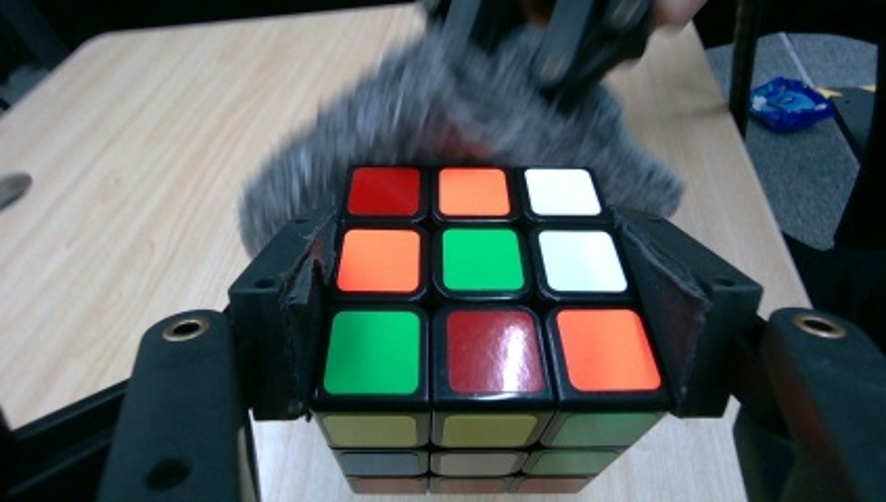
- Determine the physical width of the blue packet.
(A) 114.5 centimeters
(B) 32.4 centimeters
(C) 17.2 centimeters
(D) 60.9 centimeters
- C
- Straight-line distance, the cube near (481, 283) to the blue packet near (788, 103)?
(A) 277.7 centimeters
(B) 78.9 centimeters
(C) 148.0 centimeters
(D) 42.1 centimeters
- C
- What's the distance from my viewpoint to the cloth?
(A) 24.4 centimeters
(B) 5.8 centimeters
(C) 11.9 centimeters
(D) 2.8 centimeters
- C
